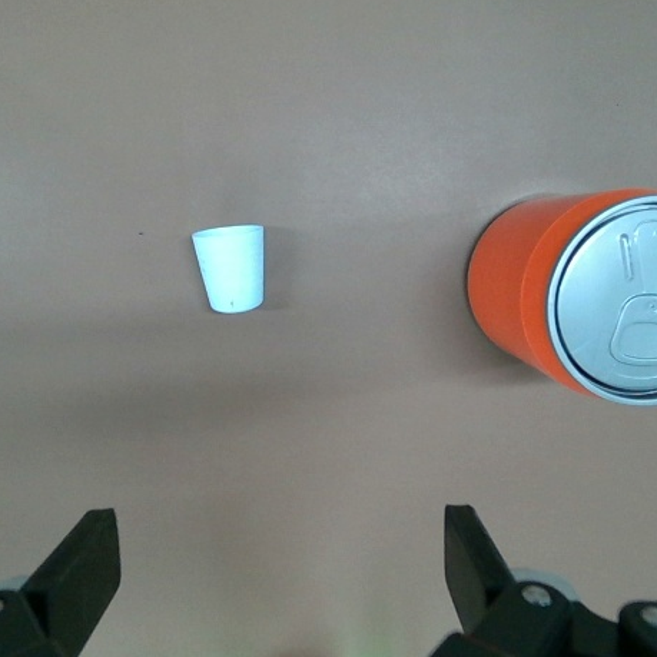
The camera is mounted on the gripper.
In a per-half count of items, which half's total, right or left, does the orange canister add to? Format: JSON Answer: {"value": "right"}
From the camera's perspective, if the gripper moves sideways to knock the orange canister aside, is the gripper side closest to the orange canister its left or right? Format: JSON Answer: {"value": "right"}
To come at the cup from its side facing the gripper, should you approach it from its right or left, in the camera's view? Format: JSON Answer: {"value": "right"}
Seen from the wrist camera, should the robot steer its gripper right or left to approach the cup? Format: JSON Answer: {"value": "left"}
